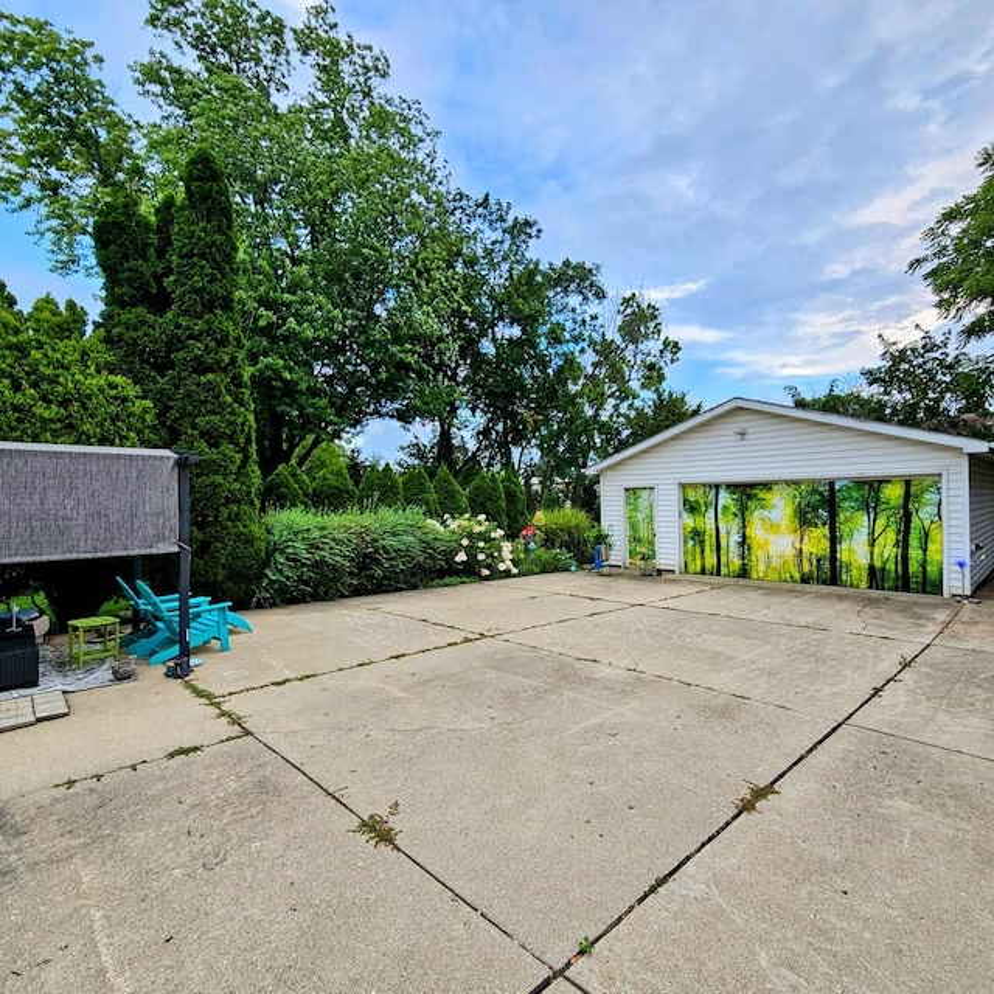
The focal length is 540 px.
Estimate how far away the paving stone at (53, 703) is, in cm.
376.6
